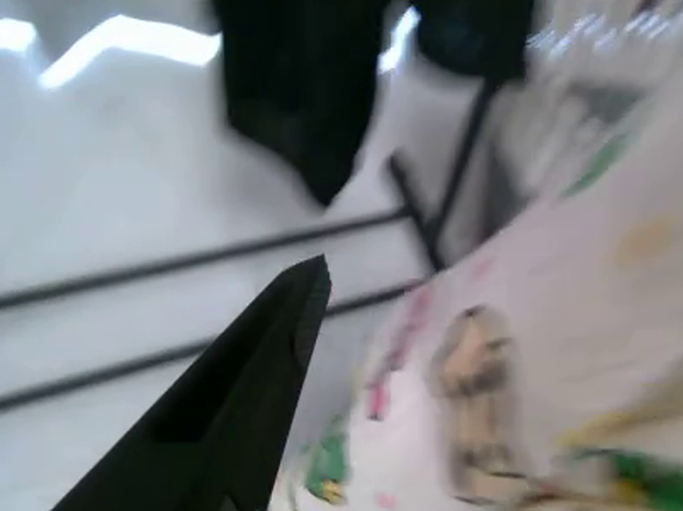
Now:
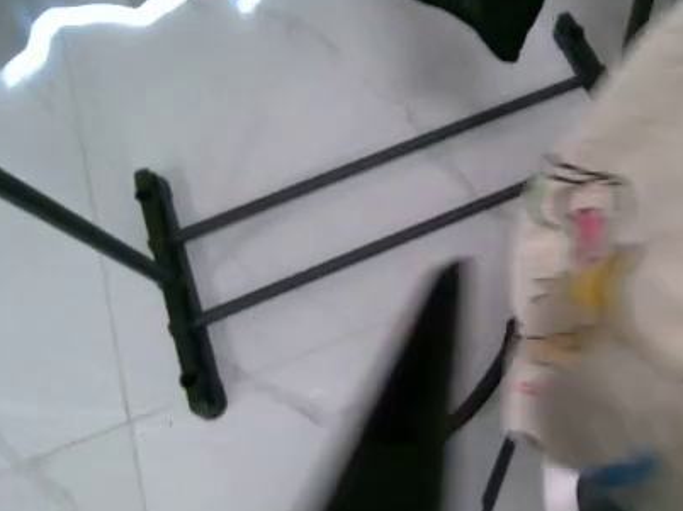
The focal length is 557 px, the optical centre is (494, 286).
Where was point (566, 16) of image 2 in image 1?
[400, 150]
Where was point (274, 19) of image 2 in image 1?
[85, 99]
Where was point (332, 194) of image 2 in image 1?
[120, 294]
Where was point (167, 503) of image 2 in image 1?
out of view
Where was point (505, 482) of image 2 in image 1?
out of view
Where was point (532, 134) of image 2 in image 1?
[349, 258]
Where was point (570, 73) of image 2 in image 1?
[392, 205]
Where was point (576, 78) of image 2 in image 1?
[397, 211]
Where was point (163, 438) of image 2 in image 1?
out of view
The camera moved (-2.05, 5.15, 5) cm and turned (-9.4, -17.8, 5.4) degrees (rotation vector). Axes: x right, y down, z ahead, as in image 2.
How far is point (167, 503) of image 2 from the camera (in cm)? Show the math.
Match in image 1: out of view, so can't triangulate
Estimated depth ≈ 70.5 cm
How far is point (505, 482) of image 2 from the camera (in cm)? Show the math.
Match in image 1: out of view, so can't triangulate
Estimated depth ≈ 71.6 cm
